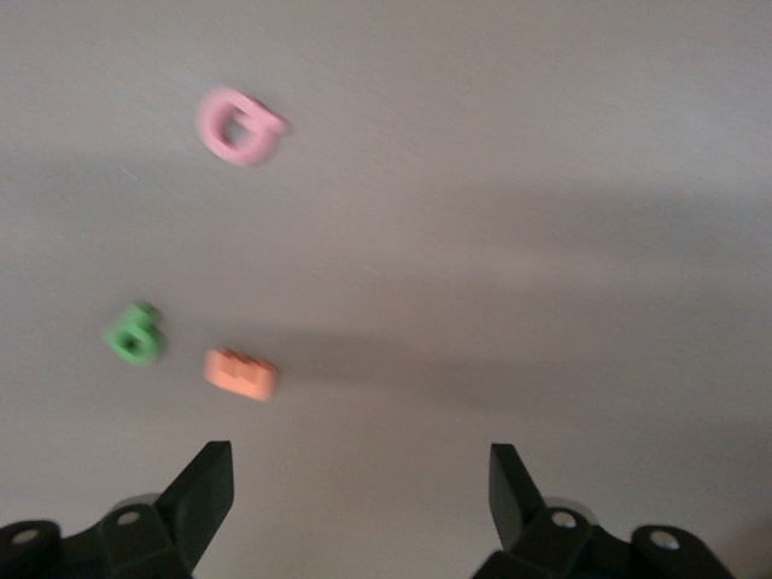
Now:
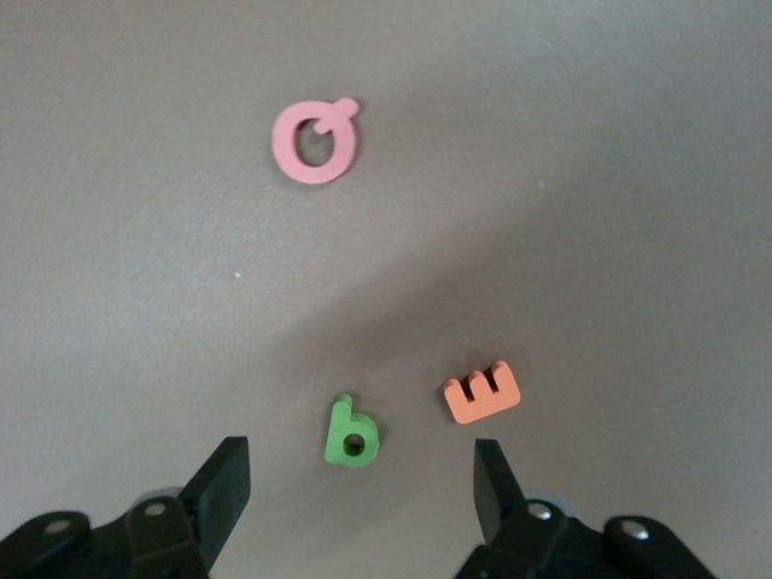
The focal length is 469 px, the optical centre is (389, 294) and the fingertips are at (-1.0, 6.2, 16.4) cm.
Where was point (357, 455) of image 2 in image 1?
[129, 351]
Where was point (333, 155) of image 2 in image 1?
[242, 148]
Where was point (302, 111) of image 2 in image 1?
[240, 103]
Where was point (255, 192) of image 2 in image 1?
[174, 124]
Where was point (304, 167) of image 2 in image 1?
[216, 140]
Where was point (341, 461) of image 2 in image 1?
[114, 347]
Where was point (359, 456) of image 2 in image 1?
[130, 353]
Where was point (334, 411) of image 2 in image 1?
[129, 310]
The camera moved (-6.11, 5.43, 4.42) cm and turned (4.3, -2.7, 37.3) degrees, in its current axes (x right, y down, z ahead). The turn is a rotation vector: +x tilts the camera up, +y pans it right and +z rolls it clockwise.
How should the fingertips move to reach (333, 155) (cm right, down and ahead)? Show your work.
Match in image 1: (242, 148)
Lens distortion: small
With the camera's turn undone = (242, 148) rotated by (-4.3, 2.7, -37.3) degrees = (221, 293)
Shift in y = 293 - 155 = 138 px
Pixels from centre = 293 - 294 = -1 px
Depth = (focal length × move down - pixels from centre × move ahead) / shift = (469 × 5.43 - (-1) × 4.42) / 138 = (2546.67 - (-4.42)) / 138 = 2551.09 / 138 = 18.5 cm
Right of the camera = (x - centre x) × depth / focal length = (333 - 389) × 18.5 / 469 = -2.2 cm
Down from the camera = (y - centre y) × depth / focal length = (155 - 294) × 18.5 / 469 = -5.5 cm
Offset = (right, down, depth) - fingertips = (-2.2, -5.5, 18.5) - (-1.0, 6.2, 16.4) = (-1.2, -11.7, 2.1) cm
Is that point where the fingertips would close? no
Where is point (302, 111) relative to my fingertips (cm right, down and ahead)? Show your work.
Match in image 1: (240, 103)
Lens distortion: small
With the camera's turn undone = (240, 103) rotated by (-4.3, 2.7, -37.3) degrees = (194, 260)
Shift in y = 260 - 111 = 149 px
Pixels from centre = 260 - 294 = -34 px
Depth = (focal length × move down - pixels from centre × move ahead) / shift = (469 × 5.43 - (-34) × 4.42) / 149 = (2546.67 - (-150.28)) / 149 = 2696.95 / 149 = 18.1 cm
Right of the camera = (x - centre x) × depth / focal length = (302 - 389) × 18.1 / 469 = -3.4 cm
Down from the camera = (y - centre y) × depth / focal length = (111 - 294) × 18.1 / 469 = -7.1 cm
Offset = (right, down, depth) - fingertips = (-3.4, -7.1, 18.1) - (-1.0, 6.2, 16.4) = (-2.4, -13.3, 1.7) cm
Is that point where the fingertips would close? no
